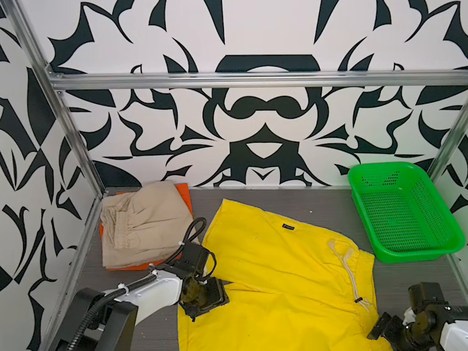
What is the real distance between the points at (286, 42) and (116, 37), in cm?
43.4
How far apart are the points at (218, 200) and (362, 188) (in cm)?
50.8
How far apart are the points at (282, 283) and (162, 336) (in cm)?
35.6
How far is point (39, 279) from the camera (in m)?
0.939
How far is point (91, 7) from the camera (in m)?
0.835
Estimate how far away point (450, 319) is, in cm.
59.5
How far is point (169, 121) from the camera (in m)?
1.079
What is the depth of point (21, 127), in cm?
87.6
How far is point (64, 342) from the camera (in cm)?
47.3
